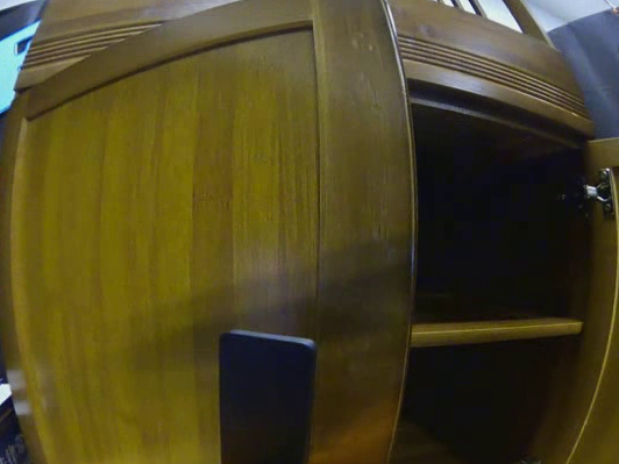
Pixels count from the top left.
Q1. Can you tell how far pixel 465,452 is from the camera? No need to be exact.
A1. In camera coordinates, pixel 465,452 has a depth of 42 centimetres.

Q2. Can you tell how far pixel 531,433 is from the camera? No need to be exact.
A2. In camera coordinates, pixel 531,433 has a depth of 32 centimetres.

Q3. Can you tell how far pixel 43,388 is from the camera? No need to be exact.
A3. In camera coordinates, pixel 43,388 has a depth of 18 centimetres.

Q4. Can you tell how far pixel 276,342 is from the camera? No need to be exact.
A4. In camera coordinates, pixel 276,342 has a depth of 9 centimetres.

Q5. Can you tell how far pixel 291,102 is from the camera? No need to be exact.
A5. In camera coordinates, pixel 291,102 has a depth of 15 centimetres.

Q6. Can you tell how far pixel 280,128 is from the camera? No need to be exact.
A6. In camera coordinates, pixel 280,128 has a depth of 15 centimetres.

